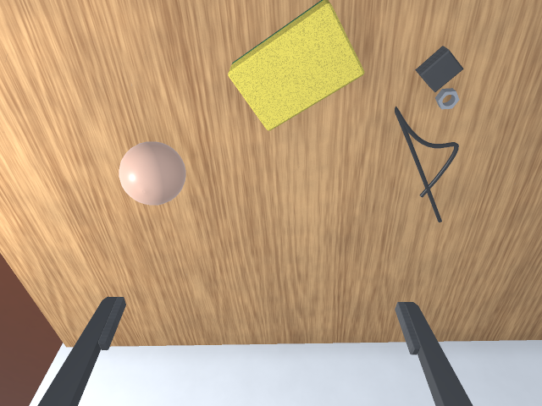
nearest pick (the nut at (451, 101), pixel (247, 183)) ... nut at (451, 101)
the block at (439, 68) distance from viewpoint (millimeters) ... 359
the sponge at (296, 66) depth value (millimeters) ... 345
